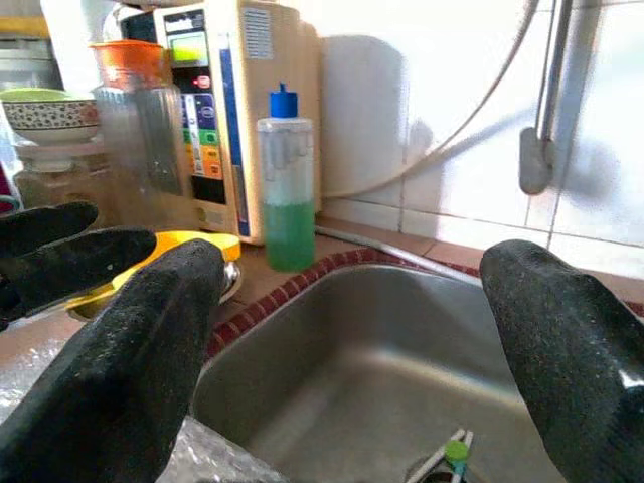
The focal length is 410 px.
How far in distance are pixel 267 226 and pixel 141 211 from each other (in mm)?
177

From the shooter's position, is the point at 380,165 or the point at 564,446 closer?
the point at 564,446

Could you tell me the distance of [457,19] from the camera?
1.533 ft

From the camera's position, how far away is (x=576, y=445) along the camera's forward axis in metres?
0.066

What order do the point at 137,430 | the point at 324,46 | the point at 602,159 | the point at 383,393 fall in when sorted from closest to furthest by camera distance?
the point at 137,430 → the point at 602,159 → the point at 383,393 → the point at 324,46

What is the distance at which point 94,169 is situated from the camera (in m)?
0.488

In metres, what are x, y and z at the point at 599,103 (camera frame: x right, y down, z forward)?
(0.287, -0.137, 0.417)

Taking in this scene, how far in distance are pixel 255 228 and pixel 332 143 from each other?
19.7 cm

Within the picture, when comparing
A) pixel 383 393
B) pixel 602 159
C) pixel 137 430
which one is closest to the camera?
pixel 137 430

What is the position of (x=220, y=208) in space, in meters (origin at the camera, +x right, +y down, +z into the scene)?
(-0.127, -0.034, 0.514)

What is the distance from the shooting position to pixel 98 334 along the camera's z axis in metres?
0.062

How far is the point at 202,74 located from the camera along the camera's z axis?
461mm

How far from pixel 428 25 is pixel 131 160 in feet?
1.295

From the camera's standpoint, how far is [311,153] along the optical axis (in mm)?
449

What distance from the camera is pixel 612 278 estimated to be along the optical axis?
44.5 centimetres

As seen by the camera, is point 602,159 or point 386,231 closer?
point 602,159

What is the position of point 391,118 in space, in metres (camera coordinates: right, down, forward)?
(0.094, -0.158, 0.545)

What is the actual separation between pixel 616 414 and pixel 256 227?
1.485 ft

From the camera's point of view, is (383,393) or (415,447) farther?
(383,393)

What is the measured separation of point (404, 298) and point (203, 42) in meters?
0.379

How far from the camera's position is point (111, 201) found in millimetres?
507

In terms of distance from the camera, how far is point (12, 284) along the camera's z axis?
0.184 m

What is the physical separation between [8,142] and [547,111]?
2.137 ft
